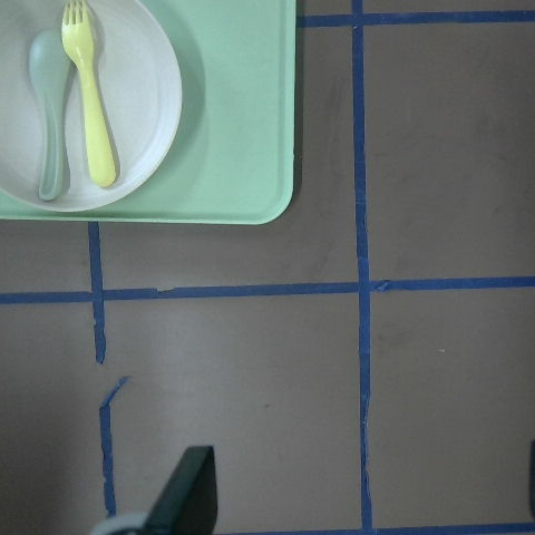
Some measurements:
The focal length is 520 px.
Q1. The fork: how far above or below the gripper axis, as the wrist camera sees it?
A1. 22.6cm up

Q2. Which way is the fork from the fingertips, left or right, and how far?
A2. 23.0cm to the left

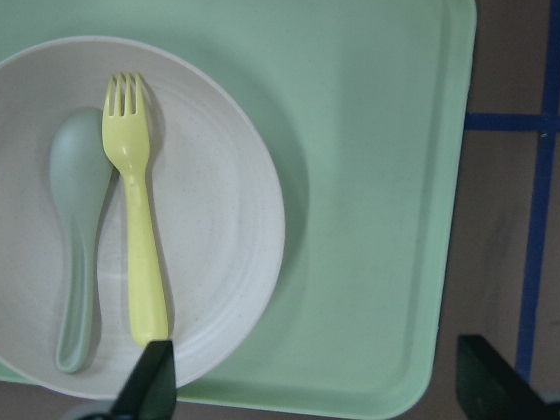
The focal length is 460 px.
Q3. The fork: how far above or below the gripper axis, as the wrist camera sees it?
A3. 7.3cm up

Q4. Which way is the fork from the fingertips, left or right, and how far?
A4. 9.6cm to the left

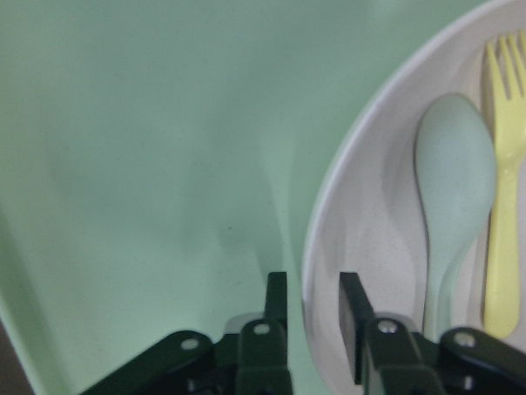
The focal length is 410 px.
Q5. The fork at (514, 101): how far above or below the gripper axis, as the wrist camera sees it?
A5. 7.6cm up

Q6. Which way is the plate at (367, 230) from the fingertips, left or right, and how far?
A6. 2.3cm to the right

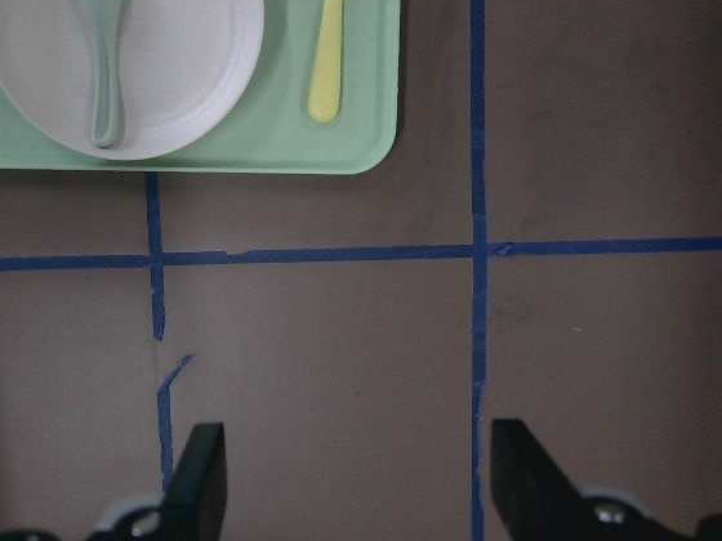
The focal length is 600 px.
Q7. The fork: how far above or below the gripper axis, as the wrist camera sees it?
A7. 12.8cm up

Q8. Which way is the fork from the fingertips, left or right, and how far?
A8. 0.7cm to the left

